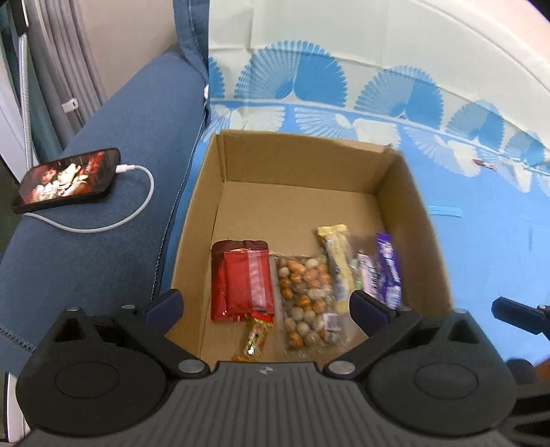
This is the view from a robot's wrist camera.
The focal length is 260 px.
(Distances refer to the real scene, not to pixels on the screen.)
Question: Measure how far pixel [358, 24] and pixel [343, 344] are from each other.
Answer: I get 631 millimeters.

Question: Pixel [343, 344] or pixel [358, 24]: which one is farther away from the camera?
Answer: Pixel [358, 24], it's more distant.

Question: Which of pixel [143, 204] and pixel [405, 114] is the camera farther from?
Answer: Pixel [405, 114] is further away.

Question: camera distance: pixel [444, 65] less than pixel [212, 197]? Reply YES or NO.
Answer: NO.

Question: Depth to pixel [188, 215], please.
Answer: Roughly 258 millimeters from the viewpoint.

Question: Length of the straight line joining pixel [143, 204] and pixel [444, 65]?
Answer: They're about 743 millimeters apart.

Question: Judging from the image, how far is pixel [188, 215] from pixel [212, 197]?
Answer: Just about 102 millimeters.

